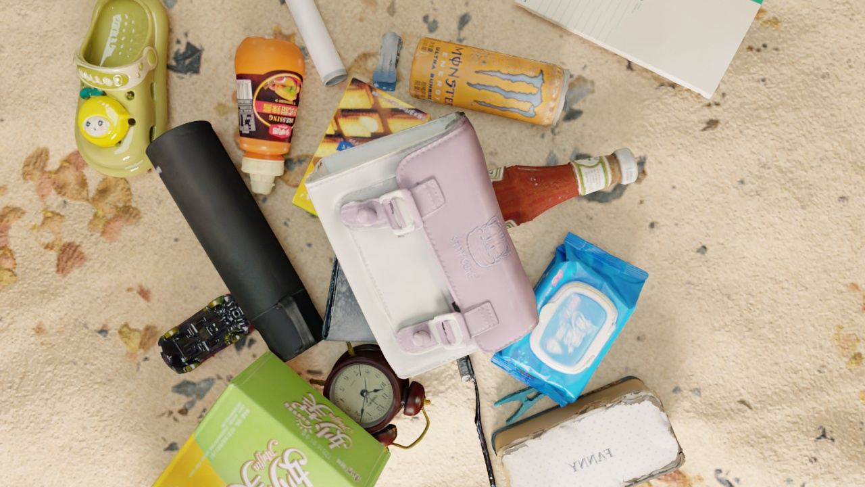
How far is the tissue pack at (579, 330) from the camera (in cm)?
60.4
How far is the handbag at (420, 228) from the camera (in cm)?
53.7
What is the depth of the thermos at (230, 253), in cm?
60.0
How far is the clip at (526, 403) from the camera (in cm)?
63.0
